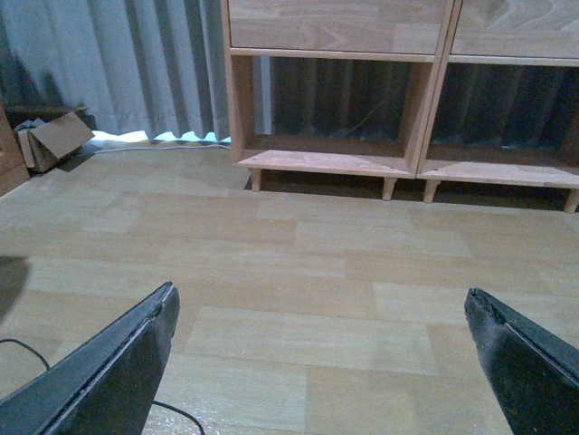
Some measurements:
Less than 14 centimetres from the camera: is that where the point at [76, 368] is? Yes
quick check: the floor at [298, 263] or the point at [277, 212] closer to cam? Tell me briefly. The floor at [298, 263], I think.
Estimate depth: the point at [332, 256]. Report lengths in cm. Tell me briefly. Approximately 98.9 centimetres.
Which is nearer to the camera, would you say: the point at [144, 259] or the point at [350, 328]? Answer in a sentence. The closer one is the point at [350, 328].
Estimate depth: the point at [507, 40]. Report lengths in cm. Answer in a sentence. Its depth is about 90.8 centimetres.
